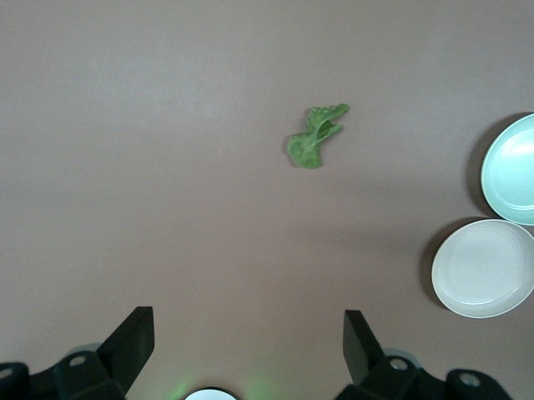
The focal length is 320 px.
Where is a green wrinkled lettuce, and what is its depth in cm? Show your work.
Pixel: (303, 145)
Opposite edges: (297, 165), (330, 107)
Apparent size = sqrt((330 - 297)^2 + (165 - 107)^2) = 67 px
Real size: about 11.5 cm
Depth = focal length * real size / apparent size = 320 * 11.5 / 67 = 54.9 cm
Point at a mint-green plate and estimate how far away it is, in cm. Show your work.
Pixel: (509, 162)
Opposite edges: (507, 127), (507, 219)
Apparent size = 219 - 127 = 92 px
Real size: about 16.3 cm
Depth = focal length * real size / apparent size = 320 * 16.3 / 92 = 56.7 cm
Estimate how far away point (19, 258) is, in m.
0.65
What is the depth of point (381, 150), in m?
0.58
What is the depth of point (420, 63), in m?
0.55
